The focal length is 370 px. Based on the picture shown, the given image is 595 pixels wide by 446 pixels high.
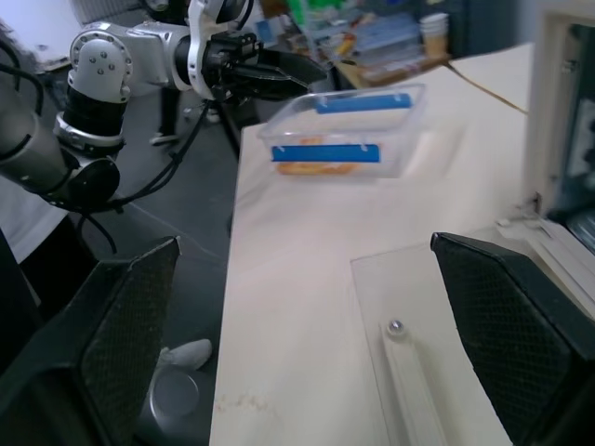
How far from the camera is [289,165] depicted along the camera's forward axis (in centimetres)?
45.8

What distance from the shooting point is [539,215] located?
0.839 ft

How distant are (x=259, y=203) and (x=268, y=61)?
0.542 ft

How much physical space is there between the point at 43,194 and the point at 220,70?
226 millimetres

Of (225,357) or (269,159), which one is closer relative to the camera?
(225,357)

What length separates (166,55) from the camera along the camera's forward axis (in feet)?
1.152

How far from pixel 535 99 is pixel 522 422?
0.705 ft

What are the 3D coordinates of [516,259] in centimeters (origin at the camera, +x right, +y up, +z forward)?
(4.5, -0.7, 7.3)

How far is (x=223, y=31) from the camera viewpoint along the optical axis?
1.150 ft

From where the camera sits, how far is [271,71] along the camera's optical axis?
0.335 metres

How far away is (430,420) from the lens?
19.9 centimetres

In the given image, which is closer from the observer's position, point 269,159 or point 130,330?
point 130,330

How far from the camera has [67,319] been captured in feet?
0.201

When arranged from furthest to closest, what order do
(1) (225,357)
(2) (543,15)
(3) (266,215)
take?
1. (3) (266,215)
2. (1) (225,357)
3. (2) (543,15)

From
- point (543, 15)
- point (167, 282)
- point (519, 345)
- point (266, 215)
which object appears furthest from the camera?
point (266, 215)

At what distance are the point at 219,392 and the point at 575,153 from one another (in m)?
0.281

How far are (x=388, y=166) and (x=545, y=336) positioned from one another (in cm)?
35.2

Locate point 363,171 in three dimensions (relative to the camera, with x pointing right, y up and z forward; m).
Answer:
(0.079, 0.058, 0.416)

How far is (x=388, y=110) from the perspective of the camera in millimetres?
487

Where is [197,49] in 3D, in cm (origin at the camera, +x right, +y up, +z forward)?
(-8.8, 16.0, 33.7)

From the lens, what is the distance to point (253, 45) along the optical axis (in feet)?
1.141

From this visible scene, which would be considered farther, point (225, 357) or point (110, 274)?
point (225, 357)
